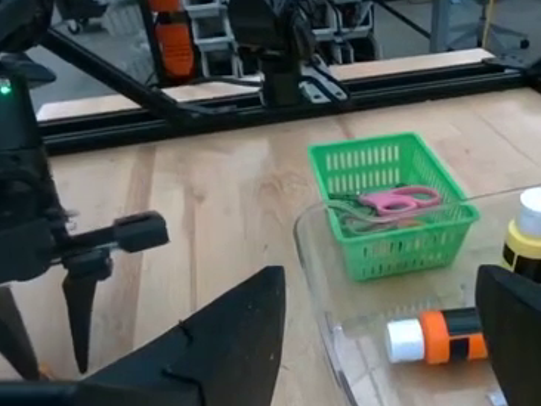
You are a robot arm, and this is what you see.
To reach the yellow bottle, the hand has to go right.
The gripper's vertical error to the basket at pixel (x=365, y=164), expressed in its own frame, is 81 mm down.
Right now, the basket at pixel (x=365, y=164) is 385 mm from the gripper tips.
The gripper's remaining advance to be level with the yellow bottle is 184 mm.
